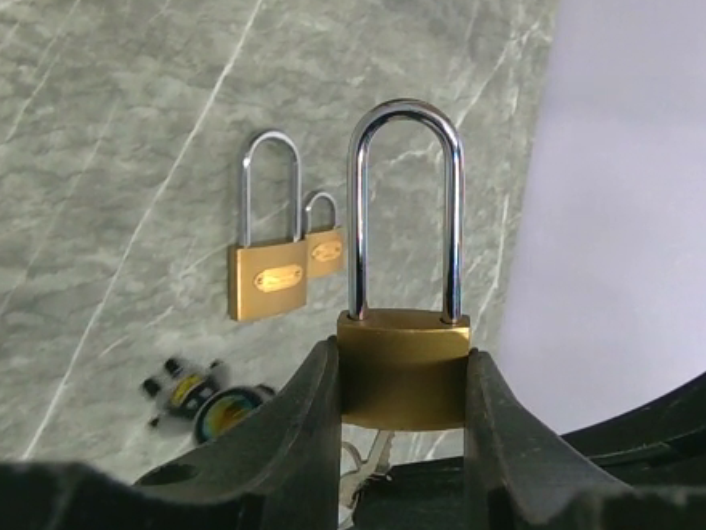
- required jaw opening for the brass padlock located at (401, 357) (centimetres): 2.4
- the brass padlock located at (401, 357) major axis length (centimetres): 7.0
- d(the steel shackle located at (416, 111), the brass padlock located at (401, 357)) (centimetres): 5.2
